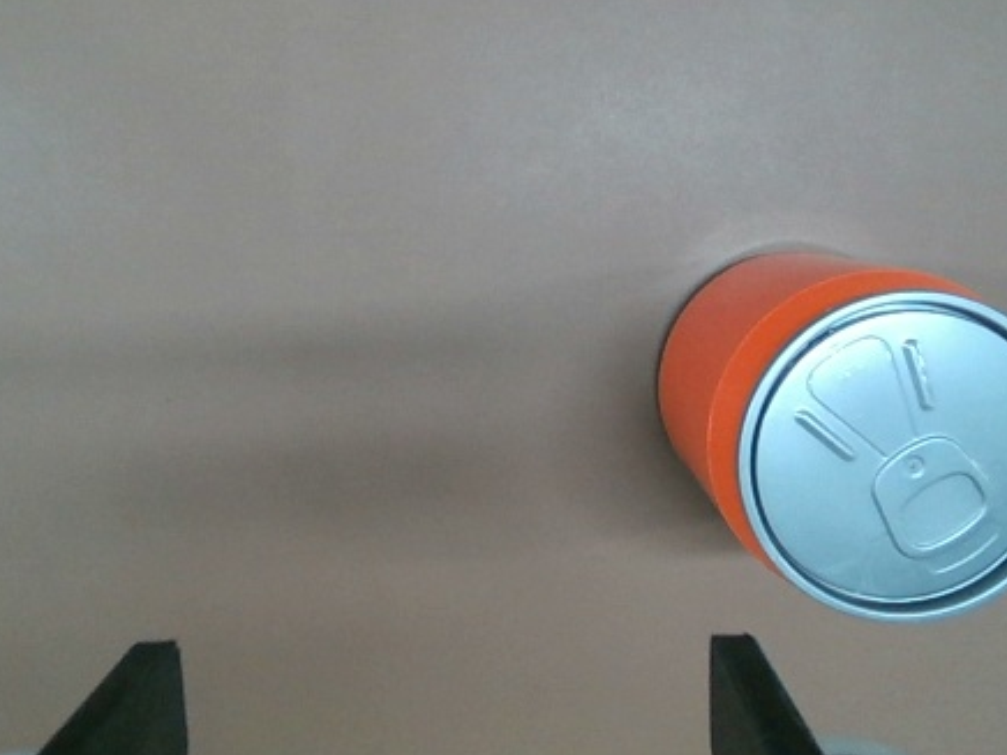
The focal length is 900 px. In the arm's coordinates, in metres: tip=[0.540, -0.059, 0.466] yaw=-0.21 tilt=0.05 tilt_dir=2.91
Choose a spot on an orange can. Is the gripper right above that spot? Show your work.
Orange can: pixel (878, 430)
Spot straight below the gripper: (516, 332)
Offset right in the picture ≈ 0.181 m
Offset up in the picture ≈ -0.026 m
Picture right, in the arm's axes = (cos(yaw), sin(yaw)) = (cos(-0.21), sin(-0.21)) = (0.978, -0.208)
Picture up, in the arm's axes = (-sin(yaw), cos(yaw)) = (0.208, 0.978)
Move = offset right * picture right + offset up * picture up = 0.181 * (0.978, -0.208) + (-0.026) * (0.208, 0.978) = (0.172, -0.063) m
Target = tip + move = (0.540, -0.059) + (0.172, -0.063) = (0.712, -0.122) m
Distance to move = sqrt(0.172^2 + (-0.063)^2) = 0.183 m
Lined up (within 0.02 m)? 0.183 >= 0.02, so no
